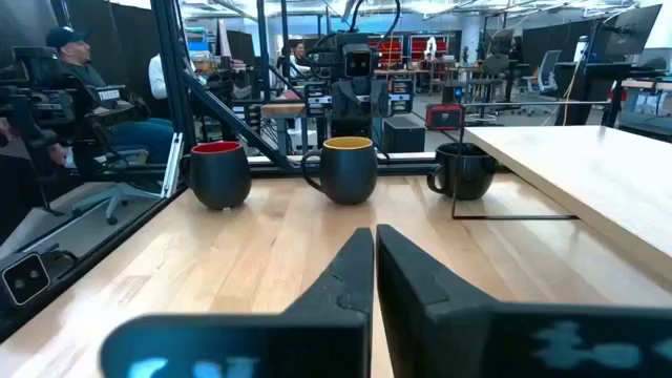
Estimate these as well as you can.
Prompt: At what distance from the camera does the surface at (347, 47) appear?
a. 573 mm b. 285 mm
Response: a. 573 mm

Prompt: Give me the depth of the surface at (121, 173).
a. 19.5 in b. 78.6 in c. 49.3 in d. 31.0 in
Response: d. 31.0 in

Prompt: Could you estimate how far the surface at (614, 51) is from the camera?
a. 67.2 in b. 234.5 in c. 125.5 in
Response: c. 125.5 in

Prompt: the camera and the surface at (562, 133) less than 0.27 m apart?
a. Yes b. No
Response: b. No

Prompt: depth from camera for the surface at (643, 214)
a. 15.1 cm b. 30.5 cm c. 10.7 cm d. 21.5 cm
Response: d. 21.5 cm

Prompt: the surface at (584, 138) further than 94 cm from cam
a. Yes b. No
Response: b. No

